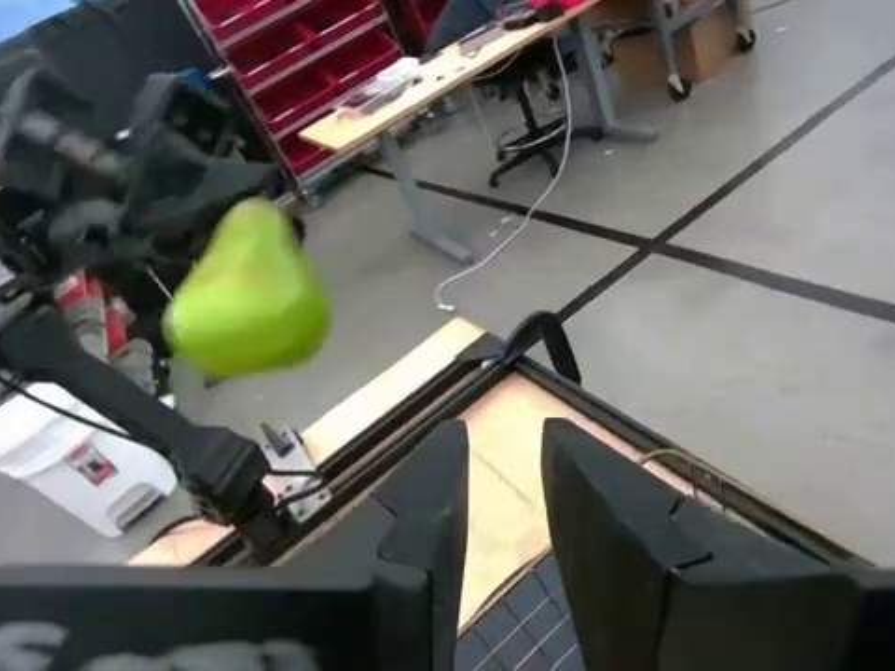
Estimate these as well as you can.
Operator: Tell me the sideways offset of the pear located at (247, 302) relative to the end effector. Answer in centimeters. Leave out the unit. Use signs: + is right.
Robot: -10.1
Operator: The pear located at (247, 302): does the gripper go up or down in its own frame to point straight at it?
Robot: down
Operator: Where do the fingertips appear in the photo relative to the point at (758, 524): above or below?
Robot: above
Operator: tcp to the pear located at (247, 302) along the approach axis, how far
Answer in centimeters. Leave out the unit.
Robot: 16.8
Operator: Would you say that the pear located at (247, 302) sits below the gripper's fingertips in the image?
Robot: no
